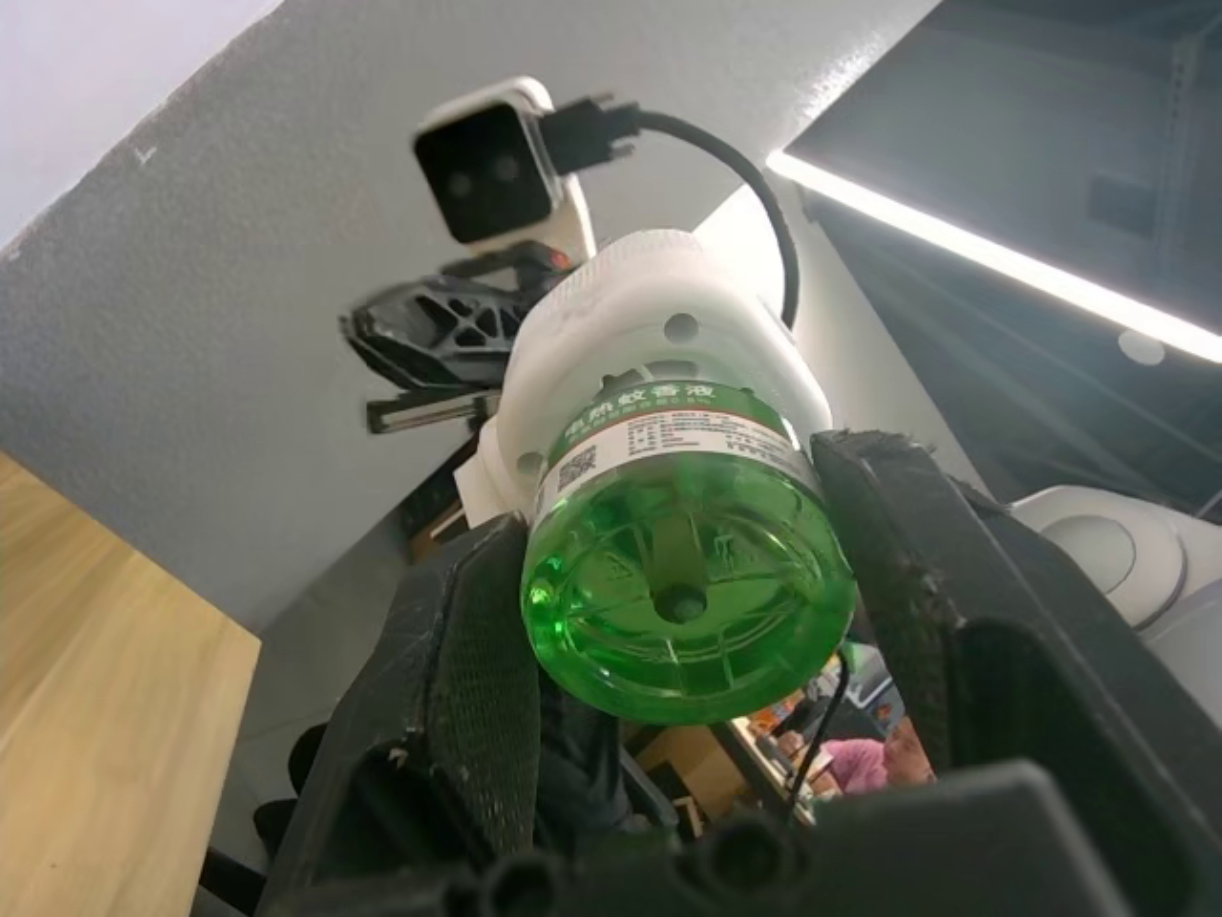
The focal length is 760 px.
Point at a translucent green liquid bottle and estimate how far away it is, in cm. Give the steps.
Location: (690, 581)
Edges: (611, 396), (731, 714)
Size in the image = sqrt((731 - 611)^2 + (714 - 396)^2) = 340 px
Real size ≈ 4.8 cm
Distance from the camera = focal length * real size / size in the image = 760 * 4.8 / 340 = 10.7 cm
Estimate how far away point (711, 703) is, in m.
0.10
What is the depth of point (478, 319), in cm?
20.7
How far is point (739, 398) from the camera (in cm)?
10.7
